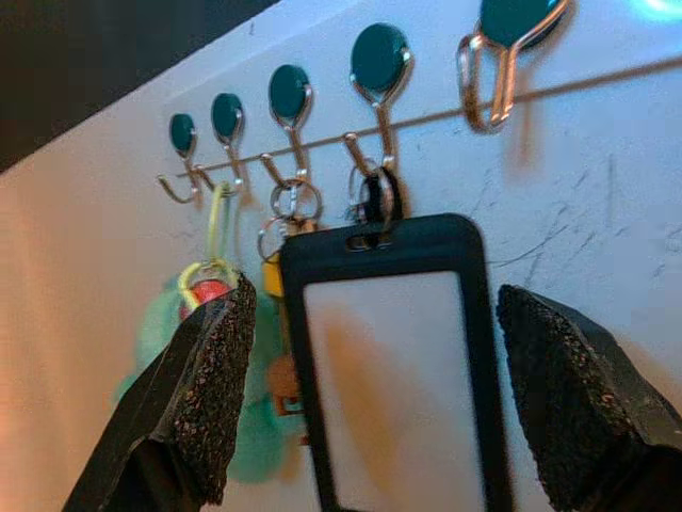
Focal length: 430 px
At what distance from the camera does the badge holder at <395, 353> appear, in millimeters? 116 millimeters
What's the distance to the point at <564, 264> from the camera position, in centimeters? 10.2 centimeters
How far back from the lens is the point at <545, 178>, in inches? 4.0 inches
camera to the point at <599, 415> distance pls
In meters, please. 0.067 meters
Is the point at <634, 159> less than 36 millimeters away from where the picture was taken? no
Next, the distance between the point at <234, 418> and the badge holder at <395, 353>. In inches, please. 1.8 inches
